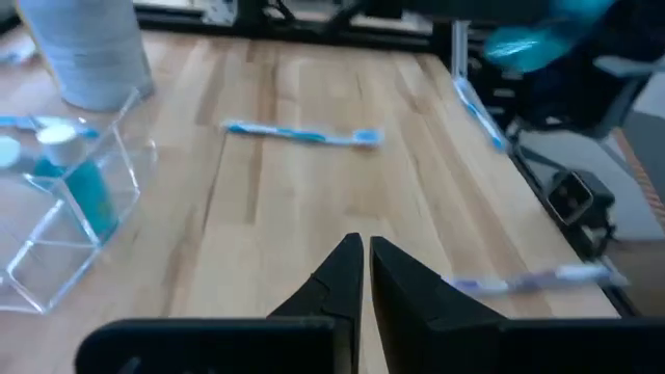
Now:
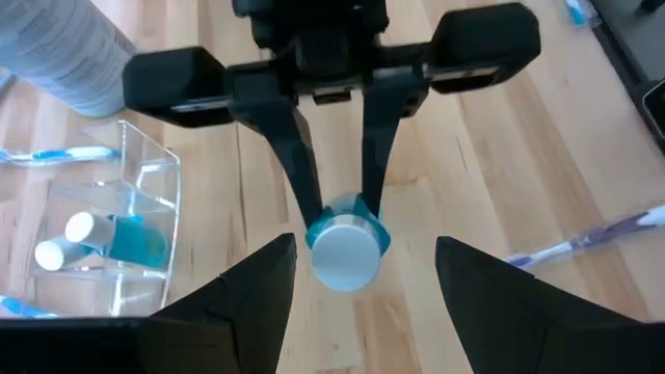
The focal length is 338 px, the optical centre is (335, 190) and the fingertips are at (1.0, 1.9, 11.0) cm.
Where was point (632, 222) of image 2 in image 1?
[551, 276]
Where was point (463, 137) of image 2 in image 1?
[420, 196]
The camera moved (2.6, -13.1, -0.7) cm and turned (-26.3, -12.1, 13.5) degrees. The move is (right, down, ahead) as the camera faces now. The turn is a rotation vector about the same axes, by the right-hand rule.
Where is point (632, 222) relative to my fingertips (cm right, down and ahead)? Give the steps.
Same point in image 1: (551, 276)
Lens distortion: small
With the camera's turn undone = (551, 276) rotated by (26.3, 12.1, -13.5) degrees = (675, 45)
Disparity in y = 45 - 222 = -177 px
Pixels from centre = 45 - 190 = -145 px
Depth = (focal length * move down - pixels from centre * move ahead) / disparity = (338 * (-13.1) - (-145) * (-0.7)) / (-177) = (-4427.8 - 101.5) / (-177) = -4529.3 / (-177) = 25.6 cm
Right of the camera ≈ 22.8 cm
Down from the camera ≈ 2.5 cm
Offset = (right, down, depth) - fingertips = (22.8, 2.5, 25.6) - (1.0, 1.9, 11.0) = (21.8, 0.6, 14.6) cm
If I closed now, would that point be between the fingertips? no
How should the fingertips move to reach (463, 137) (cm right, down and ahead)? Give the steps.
Same point in image 1: (420, 196)
Lens distortion: small
With the camera's turn undone = (420, 196) rotated by (26.3, 12.1, -13.5) degrees = (497, -12)
Disparity in y = -12 - 137 = -149 px
Pixels from centre = -12 - 190 = -202 px
Depth = (focal length * move down - pixels from centre * move ahead) / disparity = (338 * (-13.1) - (-202) * (-0.7)) / (-149) = (-4427.8 - 141.4) / (-149) = -4569.2 / (-149) = 30.7 cm
Right of the camera = (x - centre x) * depth / focal length = (463 - 335) * 30.7 / 338 = 11.6 cm
Down from the camera = (y - centre y) * depth / focal length = (137 - 190) * 30.7 / 338 = -4.8 cm
Offset = (right, down, depth) - fingertips = (11.6, -4.8, 30.7) - (1.0, 1.9, 11.0) = (10.6, -6.7, 19.7) cm
If I closed now, would that point be between the fingertips? no
